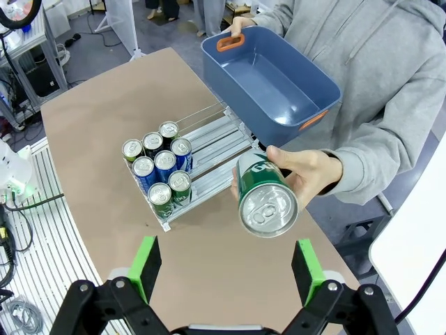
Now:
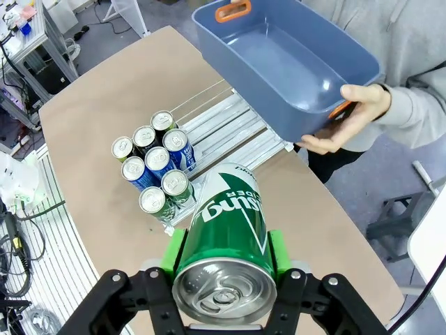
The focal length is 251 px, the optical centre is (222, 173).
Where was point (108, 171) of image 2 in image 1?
[109, 170]
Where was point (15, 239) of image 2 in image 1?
[2, 228]
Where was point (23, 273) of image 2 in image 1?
[6, 264]
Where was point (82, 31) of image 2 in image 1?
[73, 39]
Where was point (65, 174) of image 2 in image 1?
[66, 169]
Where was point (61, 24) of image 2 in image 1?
[54, 28]
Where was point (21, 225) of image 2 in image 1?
[8, 216]
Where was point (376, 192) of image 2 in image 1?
[339, 217]
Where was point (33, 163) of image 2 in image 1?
[26, 157]
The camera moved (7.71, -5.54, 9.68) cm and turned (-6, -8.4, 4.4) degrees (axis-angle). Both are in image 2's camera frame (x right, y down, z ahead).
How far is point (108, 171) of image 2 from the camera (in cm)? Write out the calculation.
Match in image 1: (109, 170)
Lens distortion: too large to triangulate
Depth by eye ≈ 63.9 cm
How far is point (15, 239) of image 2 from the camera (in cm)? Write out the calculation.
Match in image 1: (2, 228)
Lens distortion: too large to triangulate
Depth by eye ≈ 67.2 cm
